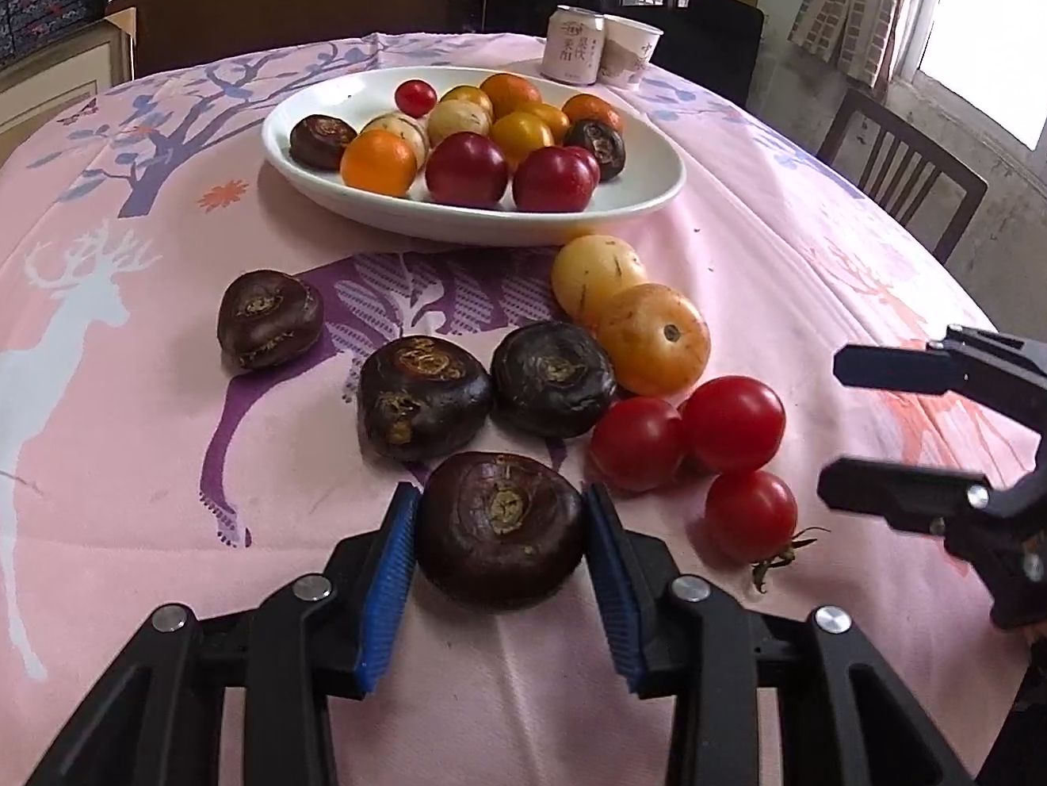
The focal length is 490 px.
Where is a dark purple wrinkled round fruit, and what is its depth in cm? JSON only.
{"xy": [499, 532], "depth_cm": 10.5}
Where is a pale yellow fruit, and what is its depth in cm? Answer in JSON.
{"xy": [596, 267], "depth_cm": 18.6}
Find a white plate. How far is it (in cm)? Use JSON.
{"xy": [654, 174], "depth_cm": 27.3}
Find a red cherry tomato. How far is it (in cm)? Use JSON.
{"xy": [733, 421], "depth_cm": 12.5}
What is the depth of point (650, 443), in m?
0.141
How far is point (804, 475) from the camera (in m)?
0.161
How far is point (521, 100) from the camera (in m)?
0.290
